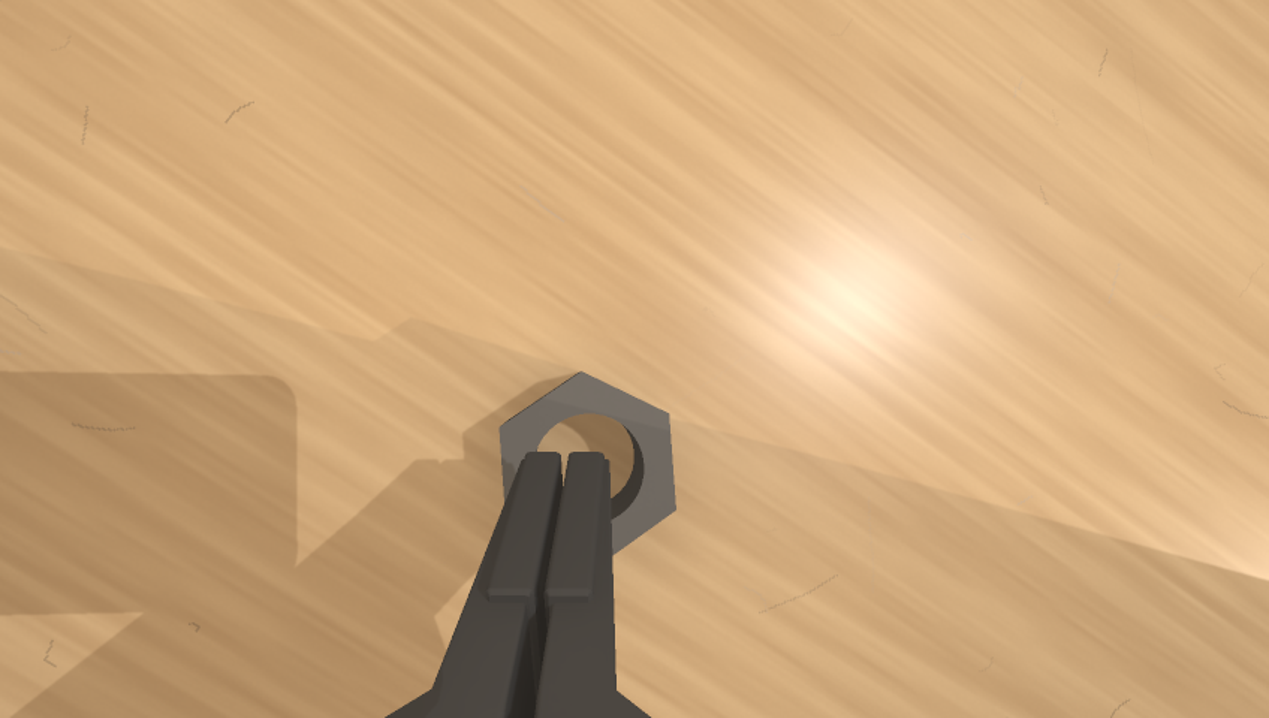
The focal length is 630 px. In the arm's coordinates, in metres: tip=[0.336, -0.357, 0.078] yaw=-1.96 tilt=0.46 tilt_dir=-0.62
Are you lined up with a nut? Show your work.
Nut: at (642, 421)
Going straight down, the gripper lands at: (566, 471)
Gap right in the picture ≈ 0.014 m
Gap up in the picture ≈ 0.011 m
Picture right, in the arm's axes = (cos(yaw), sin(yaw)) = (cos(-1.96), sin(-1.96)) = (-0.379, -0.925)
Picture up, in the arm's axes = (-sin(yaw), cos(yaw)) = (0.925, -0.379)
Move = gap right × picture right + gap up × picture up = 0.014 × (-0.379, -0.925) + 0.011 × (0.925, -0.379) = (0.005, -0.017) m
New position = tip + move = (0.336, -0.357) + (0.005, -0.017) = (0.341, -0.374) m
Distance to move = √(0.005² + (-0.017)²) = 0.018 m
Lined up (within 0.02 m)? 0.018 < 0.02, so yes
